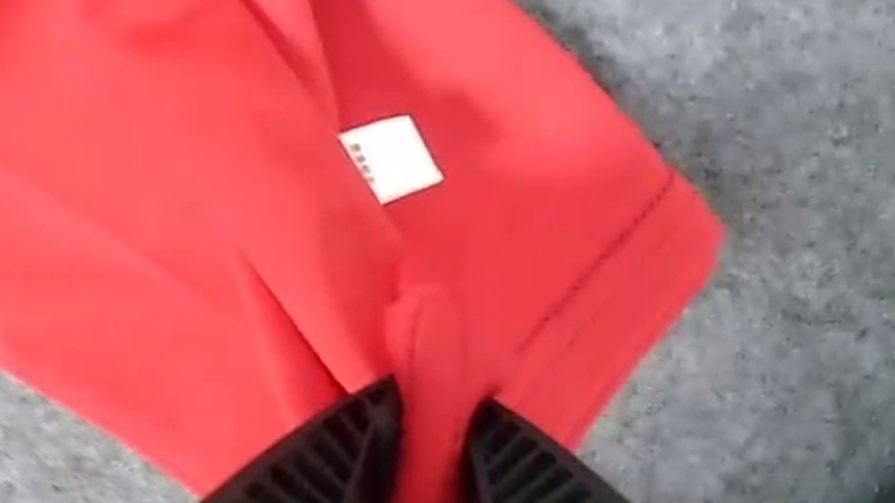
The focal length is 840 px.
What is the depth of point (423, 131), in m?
0.180
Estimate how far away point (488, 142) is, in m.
0.181
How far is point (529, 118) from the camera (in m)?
0.179
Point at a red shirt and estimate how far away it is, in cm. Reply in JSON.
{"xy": [153, 189], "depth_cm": 18.3}
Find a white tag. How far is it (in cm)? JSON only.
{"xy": [389, 157], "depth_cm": 18.0}
